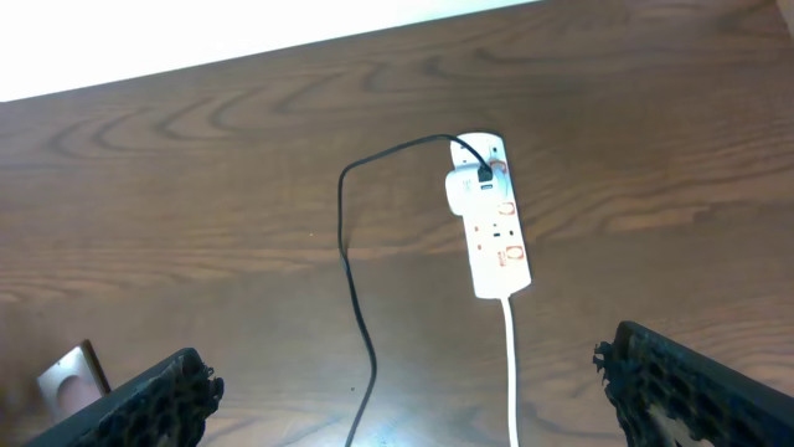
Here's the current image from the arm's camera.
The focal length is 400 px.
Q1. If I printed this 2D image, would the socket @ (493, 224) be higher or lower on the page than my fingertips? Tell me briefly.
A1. In the 2D image, the socket @ (493, 224) appears higher than the fingertips.

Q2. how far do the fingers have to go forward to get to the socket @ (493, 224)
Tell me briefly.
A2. 14.3 inches or so.

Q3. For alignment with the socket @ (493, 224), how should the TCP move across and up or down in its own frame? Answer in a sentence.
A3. Move 4.6 inches right and 5.1 inches down.

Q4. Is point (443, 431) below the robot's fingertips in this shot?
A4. Yes.

